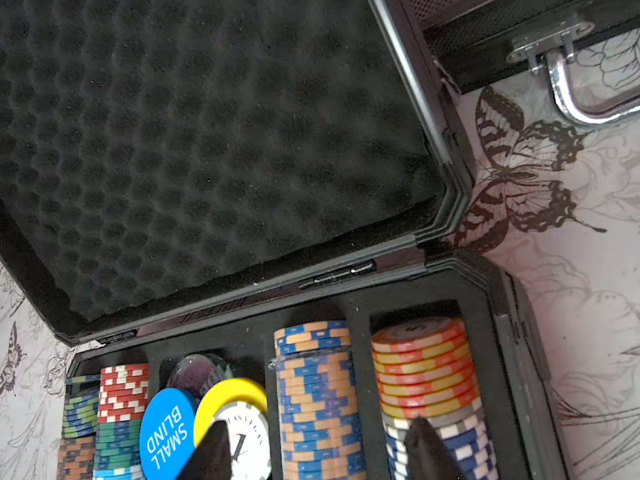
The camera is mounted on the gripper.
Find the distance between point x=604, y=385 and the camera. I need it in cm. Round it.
18 centimeters.
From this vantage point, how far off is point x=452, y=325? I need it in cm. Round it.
16 centimeters.
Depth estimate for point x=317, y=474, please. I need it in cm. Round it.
17 centimeters.
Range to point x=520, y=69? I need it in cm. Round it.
20 centimeters.
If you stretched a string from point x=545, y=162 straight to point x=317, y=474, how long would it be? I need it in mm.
166 millimeters.
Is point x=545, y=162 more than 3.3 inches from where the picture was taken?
Yes.
